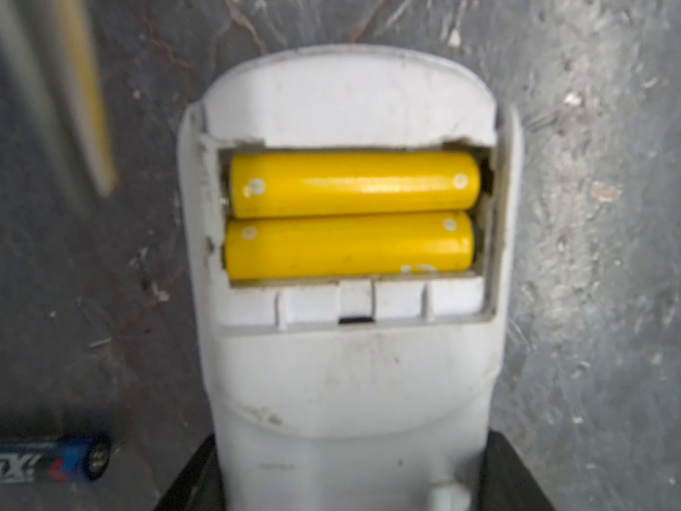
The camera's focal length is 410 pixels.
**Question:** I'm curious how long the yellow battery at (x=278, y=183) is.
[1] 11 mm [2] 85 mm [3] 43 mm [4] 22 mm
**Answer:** 3

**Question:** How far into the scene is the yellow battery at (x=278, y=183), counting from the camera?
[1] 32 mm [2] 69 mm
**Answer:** 2

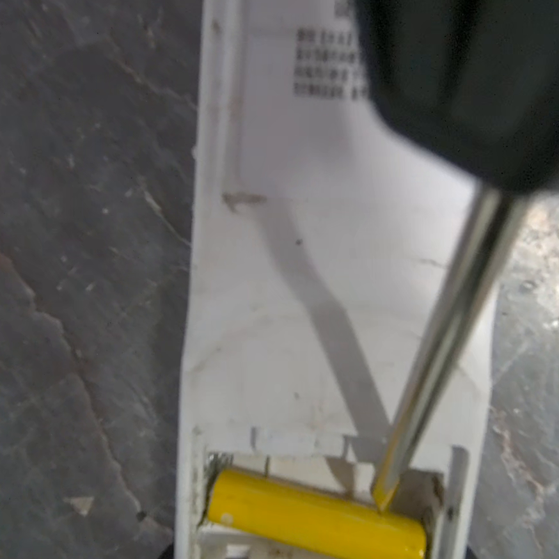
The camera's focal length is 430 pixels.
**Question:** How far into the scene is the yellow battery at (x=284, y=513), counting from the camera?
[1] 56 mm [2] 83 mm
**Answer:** 2

